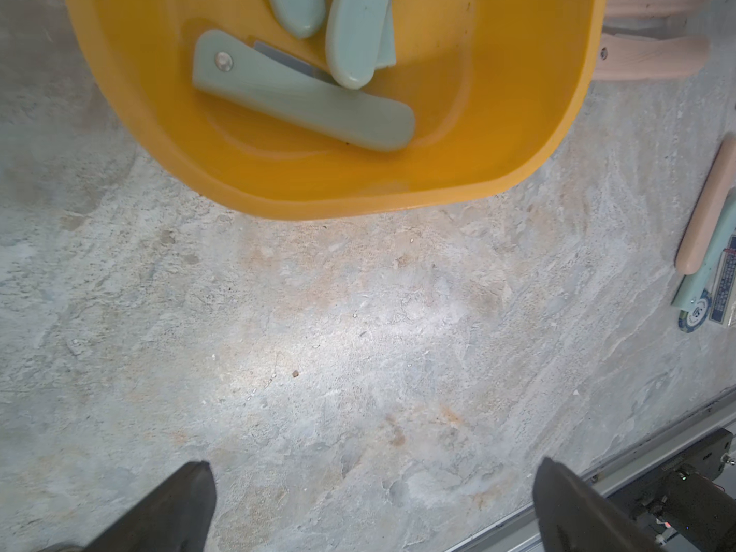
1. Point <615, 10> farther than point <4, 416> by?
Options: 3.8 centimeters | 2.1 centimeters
3.8 centimeters
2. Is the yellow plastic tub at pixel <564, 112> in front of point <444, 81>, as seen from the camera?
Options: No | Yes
Yes
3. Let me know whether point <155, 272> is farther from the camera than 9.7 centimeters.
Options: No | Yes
Yes
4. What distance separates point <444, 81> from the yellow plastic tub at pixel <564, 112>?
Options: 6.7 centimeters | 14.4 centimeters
6.7 centimeters
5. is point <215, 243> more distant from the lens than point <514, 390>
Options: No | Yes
No
